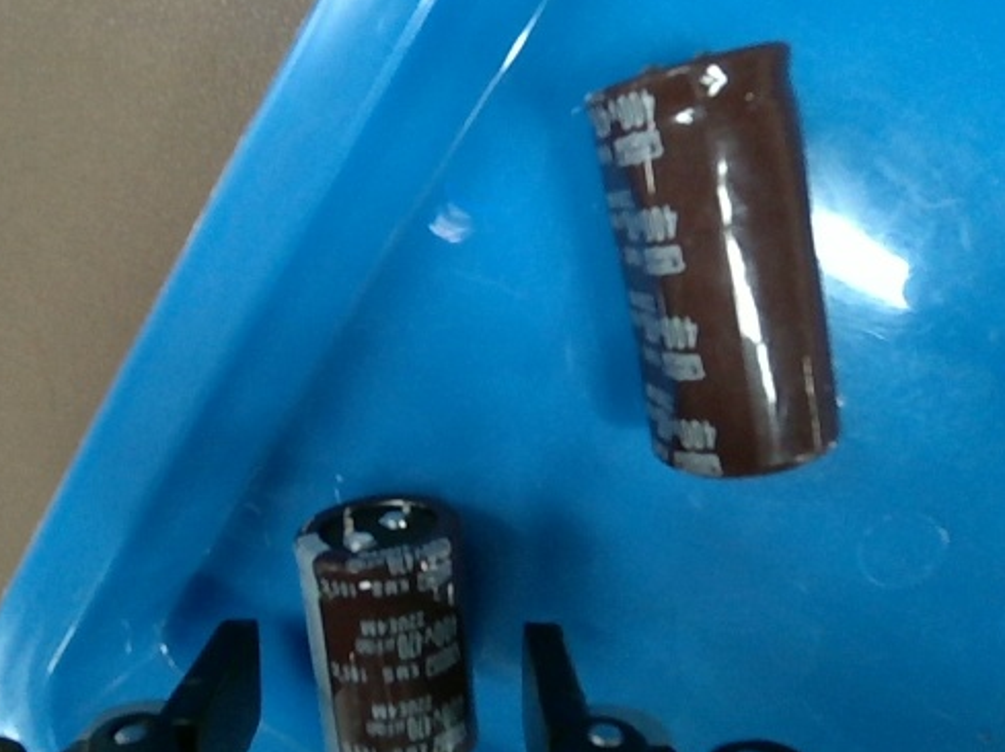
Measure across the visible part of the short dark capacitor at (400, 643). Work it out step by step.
Physical span ≈ 2.6 cm
Edges: (313, 655), (464, 636)
Span in the image = sqrt((464 - 313)^2 + (655 - 636)^2) = 152 px
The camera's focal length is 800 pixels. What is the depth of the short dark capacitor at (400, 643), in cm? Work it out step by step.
Distance = focal length * physical span / span in the image = 800 * 2.6 / 152 = 13.7 cm
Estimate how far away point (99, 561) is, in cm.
13.0
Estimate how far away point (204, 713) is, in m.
0.125
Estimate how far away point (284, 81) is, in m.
0.108
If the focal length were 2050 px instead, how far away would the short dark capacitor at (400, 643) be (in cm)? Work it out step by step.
Distance = focal length * physical span / span in the image = 2050 * 2.6 / 152 = 35.1 cm
